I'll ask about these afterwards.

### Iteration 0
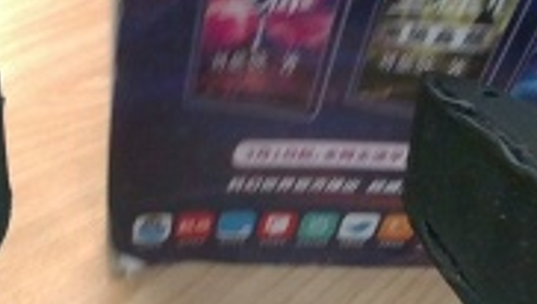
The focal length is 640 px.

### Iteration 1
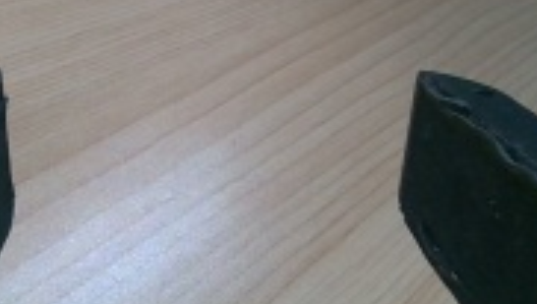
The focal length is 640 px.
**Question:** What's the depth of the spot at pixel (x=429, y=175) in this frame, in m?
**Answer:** 0.103 meters

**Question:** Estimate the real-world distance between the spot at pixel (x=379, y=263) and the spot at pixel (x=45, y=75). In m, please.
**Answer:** 0.128 meters

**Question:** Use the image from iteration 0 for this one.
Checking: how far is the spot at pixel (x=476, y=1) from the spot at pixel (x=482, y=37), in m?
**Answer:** 0.012 meters

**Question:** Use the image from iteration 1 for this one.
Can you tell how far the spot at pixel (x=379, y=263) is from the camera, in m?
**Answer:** 0.214 meters

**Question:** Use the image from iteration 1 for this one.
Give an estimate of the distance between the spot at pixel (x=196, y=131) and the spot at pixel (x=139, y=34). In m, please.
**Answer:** 0.050 meters

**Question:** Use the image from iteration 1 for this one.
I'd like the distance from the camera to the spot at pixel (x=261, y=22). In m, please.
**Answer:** 0.271 meters

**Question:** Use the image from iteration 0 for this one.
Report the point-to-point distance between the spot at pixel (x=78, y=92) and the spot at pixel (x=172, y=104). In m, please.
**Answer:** 0.126 meters

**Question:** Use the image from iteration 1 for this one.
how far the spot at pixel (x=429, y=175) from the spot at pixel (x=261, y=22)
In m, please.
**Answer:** 0.180 meters

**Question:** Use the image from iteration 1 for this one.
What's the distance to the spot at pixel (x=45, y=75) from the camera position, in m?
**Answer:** 0.214 meters

